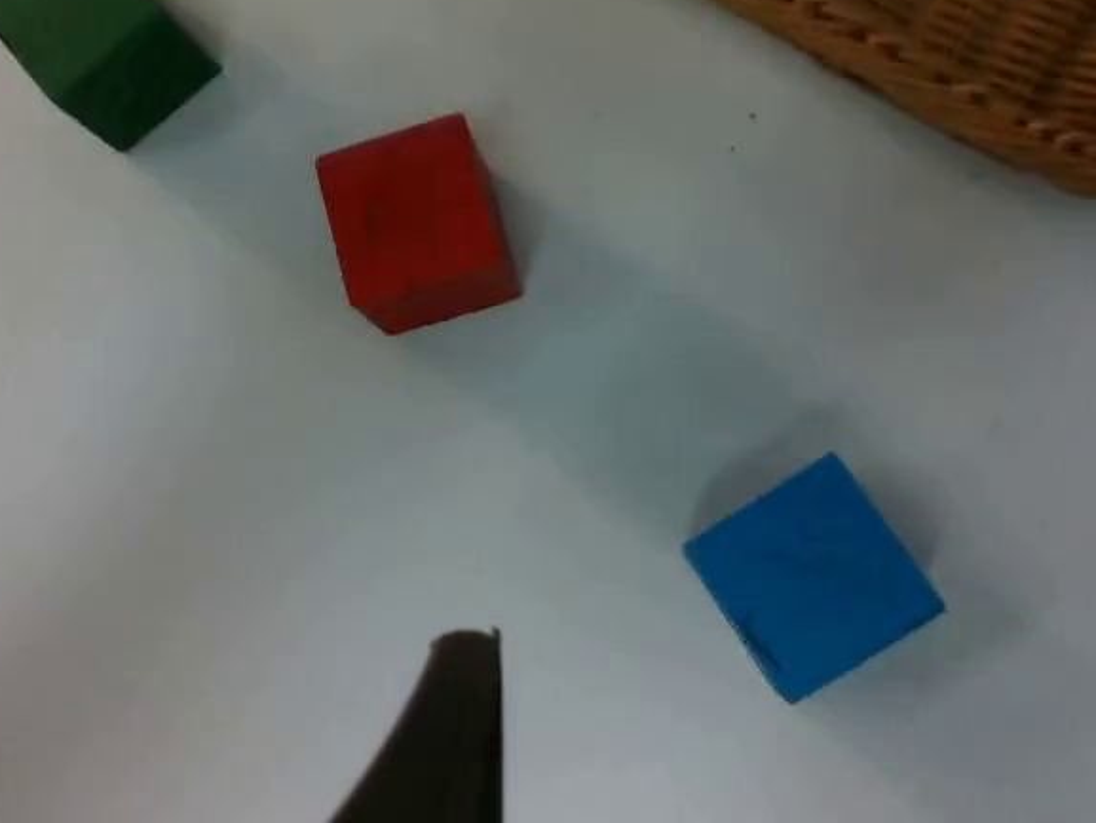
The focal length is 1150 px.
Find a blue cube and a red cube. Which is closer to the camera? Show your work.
Blue cube: pixel (813, 574), depth ≈ 30.9 cm
Red cube: pixel (415, 223), depth ≈ 34.3 cm
Comparison: 30.9 < 34.3
Closer: blue cube
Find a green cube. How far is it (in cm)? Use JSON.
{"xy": [97, 31], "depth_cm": 37.2}
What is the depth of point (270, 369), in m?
0.393
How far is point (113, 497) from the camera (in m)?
0.394
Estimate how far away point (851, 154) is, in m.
0.375
